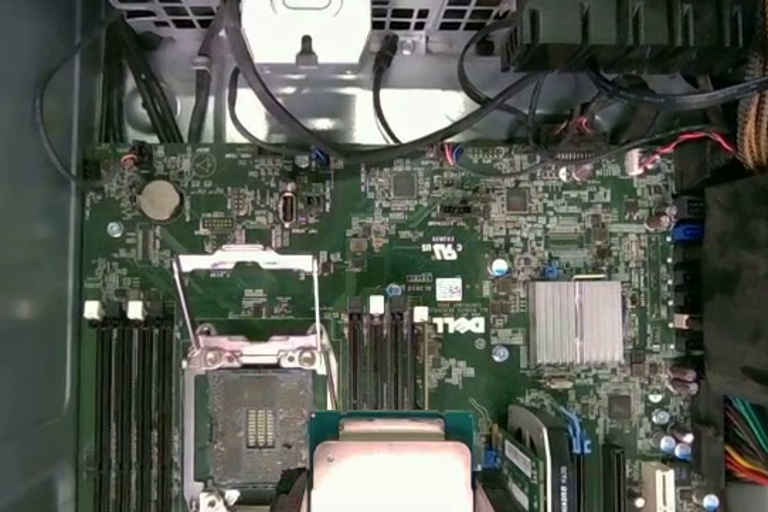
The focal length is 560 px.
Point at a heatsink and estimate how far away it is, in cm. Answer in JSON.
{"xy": [577, 315], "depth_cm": 28.0}
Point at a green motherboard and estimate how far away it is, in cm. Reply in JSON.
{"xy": [432, 244], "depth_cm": 28.8}
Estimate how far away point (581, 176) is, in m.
0.29
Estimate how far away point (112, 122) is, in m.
0.30
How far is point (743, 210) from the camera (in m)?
0.24
